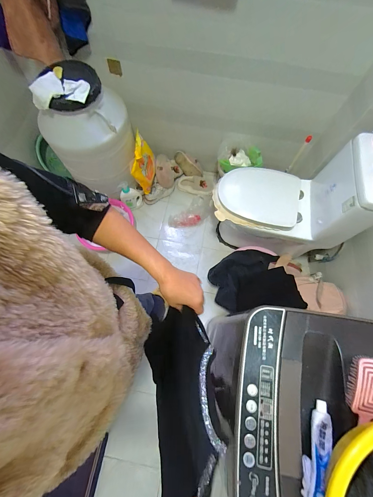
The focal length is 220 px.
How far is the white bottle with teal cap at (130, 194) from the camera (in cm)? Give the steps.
Edges: (119, 185), (142, 204)
Real size ≈ 20.0 cm
Size in pixels = √((142 - 119)² + (204 - 185)²) = 30 px
Distance = focal length · real size / size in pixels = 220 · 20.0 / 30 = 146.7 cm
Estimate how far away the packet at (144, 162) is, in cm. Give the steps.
Edges: (137, 130), (147, 194)
Real size ≈ 41.6 cm
Size in pixels = √((147 - 137)² + (194 - 130)²) = 65 px
Distance = focal length · real size / size in pixels = 220 · 41.6 / 65 = 140.8 cm
